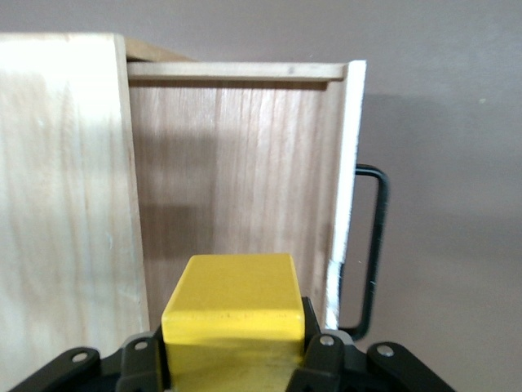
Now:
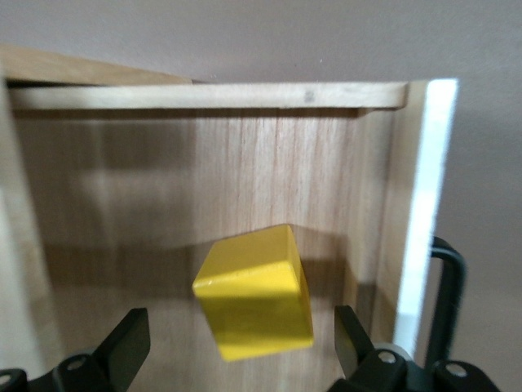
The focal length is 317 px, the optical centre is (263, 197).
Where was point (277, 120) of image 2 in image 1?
[275, 90]
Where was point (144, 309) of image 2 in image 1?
on the gripper
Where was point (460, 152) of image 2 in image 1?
[413, 127]
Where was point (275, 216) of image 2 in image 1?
[271, 156]
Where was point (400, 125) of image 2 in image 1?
[342, 88]
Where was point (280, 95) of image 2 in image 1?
[275, 69]
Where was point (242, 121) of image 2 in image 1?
[252, 90]
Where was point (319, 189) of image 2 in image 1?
[301, 138]
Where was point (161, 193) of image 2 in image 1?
[196, 139]
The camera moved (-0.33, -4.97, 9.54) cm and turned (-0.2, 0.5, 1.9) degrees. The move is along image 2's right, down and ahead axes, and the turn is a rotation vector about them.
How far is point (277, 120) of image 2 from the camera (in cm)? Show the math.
In image 1: (275, 90)
Lens distortion: small
Corrected for the turn = (275, 90) rotated by (0.2, -0.5, -1.9) degrees = (269, 88)
Disparity in y = 88 - 120 = -32 px
Pixels from centre = 88 - 197 = -109 px
Depth = (focal length * move down - pixels from centre * move ahead) / disparity = (317 * (-4.97) - (-109) * 9.54) / (-32) = (-1575.49 - (-1039.86)) / (-32) = -535.63 / (-32) = 16.7 cm
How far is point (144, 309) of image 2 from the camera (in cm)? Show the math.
In image 1: it moves with the camera, so can't triangulate
Estimated depth ≈ 14.5 cm
